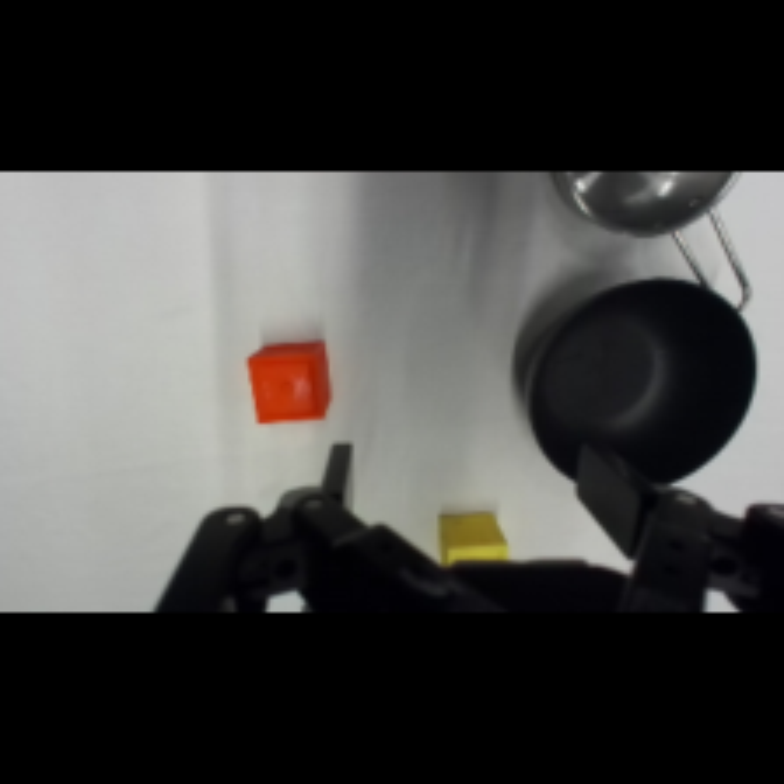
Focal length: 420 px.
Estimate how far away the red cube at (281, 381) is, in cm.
32.7
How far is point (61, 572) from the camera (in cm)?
44.1
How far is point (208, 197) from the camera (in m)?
0.342
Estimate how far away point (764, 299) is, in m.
0.371
